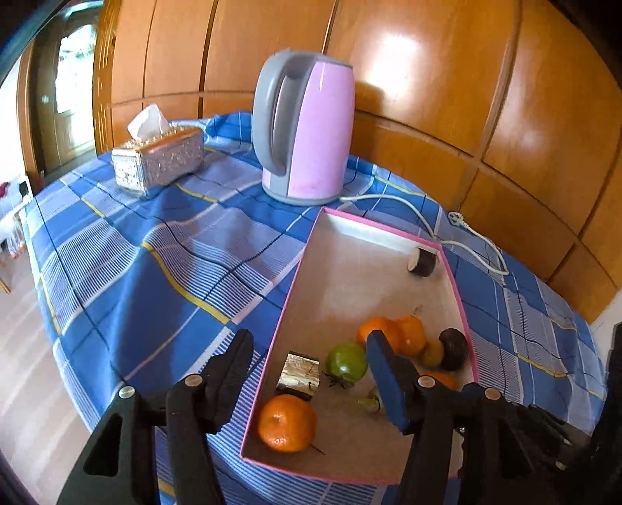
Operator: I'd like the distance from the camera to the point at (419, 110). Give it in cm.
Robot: 37.7
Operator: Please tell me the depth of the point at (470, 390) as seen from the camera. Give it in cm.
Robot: 6.4
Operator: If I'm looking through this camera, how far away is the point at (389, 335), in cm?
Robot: 18.3
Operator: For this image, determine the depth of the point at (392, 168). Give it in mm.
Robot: 482
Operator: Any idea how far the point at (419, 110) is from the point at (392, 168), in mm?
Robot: 153
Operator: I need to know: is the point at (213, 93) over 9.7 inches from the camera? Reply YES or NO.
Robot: YES
